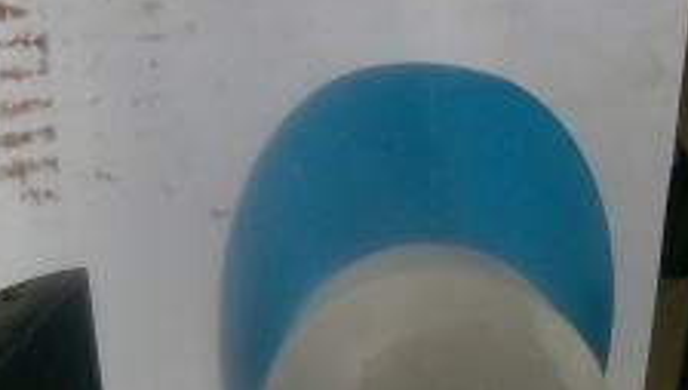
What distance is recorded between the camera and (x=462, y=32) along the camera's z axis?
24.1 centimetres

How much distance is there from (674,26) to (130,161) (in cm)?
19.8

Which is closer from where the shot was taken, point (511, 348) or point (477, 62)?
point (511, 348)

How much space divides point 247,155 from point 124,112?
4.8 cm

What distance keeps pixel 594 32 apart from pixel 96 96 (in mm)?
178

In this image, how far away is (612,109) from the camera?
0.796 feet

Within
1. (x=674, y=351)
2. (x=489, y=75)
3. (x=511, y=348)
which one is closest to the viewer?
(x=511, y=348)

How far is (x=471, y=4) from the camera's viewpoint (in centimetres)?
23.9

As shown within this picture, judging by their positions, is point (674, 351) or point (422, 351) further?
point (674, 351)

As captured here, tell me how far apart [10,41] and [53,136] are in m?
0.036

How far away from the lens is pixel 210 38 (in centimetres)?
24.2

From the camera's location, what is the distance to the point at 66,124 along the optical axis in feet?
0.806

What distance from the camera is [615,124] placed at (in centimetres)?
24.3

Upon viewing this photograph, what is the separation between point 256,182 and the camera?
0.794 ft

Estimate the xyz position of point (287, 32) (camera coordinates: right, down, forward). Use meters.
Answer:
(-0.020, -0.057, 0.241)

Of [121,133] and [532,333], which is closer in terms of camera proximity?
[532,333]

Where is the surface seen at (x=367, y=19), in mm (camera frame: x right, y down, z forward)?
(8, -61, 241)

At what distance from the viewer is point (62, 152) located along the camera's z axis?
0.811ft

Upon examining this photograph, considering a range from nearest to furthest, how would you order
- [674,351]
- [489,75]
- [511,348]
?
1. [511,348]
2. [489,75]
3. [674,351]

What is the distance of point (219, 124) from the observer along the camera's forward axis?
0.245 meters

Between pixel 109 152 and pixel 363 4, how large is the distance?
0.350 feet

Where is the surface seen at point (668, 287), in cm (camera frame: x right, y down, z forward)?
(20.9, 6.0, 43.3)

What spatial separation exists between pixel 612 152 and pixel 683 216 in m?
0.258
